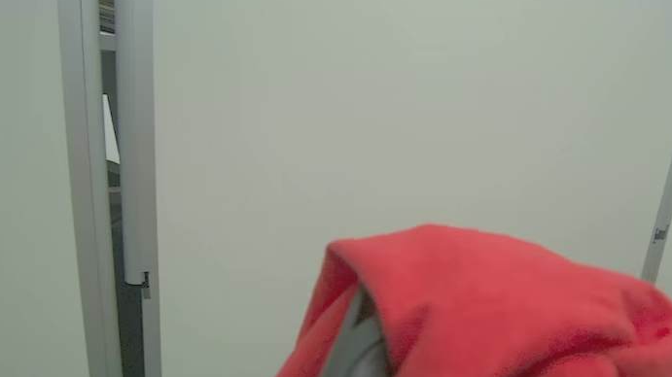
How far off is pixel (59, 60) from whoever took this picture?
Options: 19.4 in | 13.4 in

19.4 in

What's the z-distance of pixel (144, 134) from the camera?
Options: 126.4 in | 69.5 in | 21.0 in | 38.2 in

21.0 in

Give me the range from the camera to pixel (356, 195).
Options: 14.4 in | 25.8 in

25.8 in

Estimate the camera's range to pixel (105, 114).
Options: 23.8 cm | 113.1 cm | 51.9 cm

51.9 cm

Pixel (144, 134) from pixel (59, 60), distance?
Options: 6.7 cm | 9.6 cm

9.6 cm

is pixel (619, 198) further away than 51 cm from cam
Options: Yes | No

Yes

